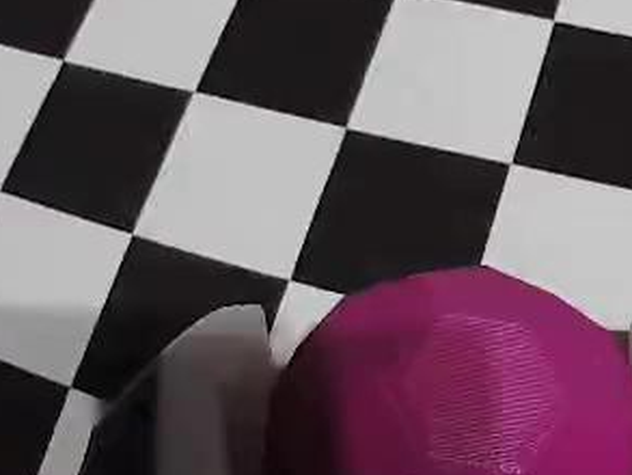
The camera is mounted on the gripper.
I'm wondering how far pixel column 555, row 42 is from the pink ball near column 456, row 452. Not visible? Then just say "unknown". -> About 5.9 cm apart.
